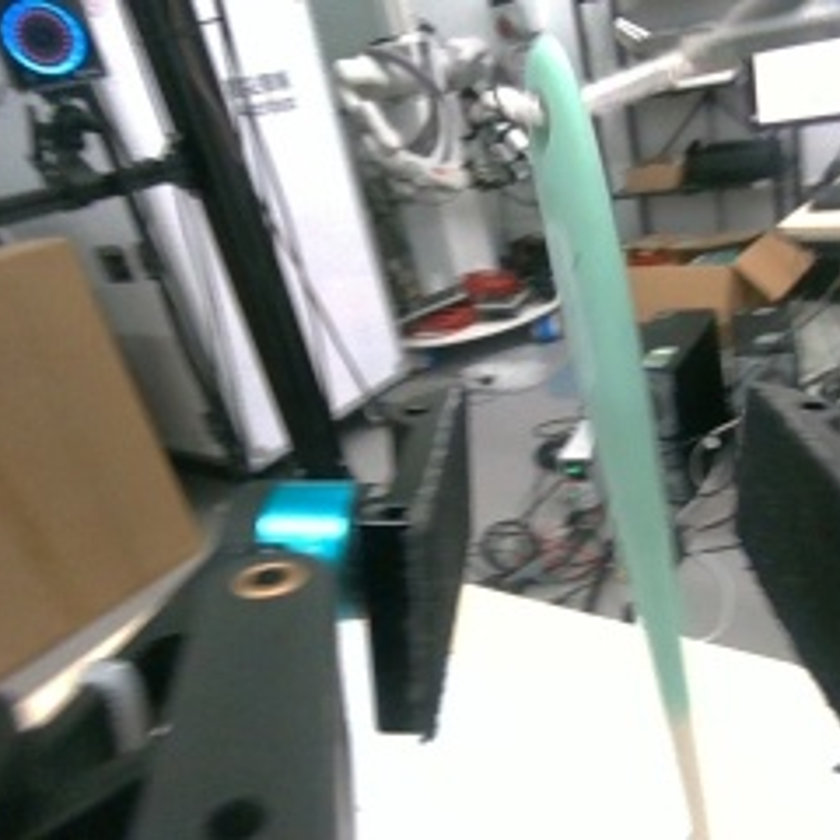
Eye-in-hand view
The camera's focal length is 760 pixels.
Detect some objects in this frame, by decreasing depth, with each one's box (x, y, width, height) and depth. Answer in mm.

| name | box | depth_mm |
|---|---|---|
| cardboard box | [623, 161, 59, 31] | 3131 |
| cardboard box | [626, 231, 186, 112] | 2590 |
| black computer tower | [640, 312, 92, 192] | 1768 |
| black computer tower | [732, 304, 70, 109] | 1759 |
| metal pole | [130, 0, 216, 480] | 1490 |

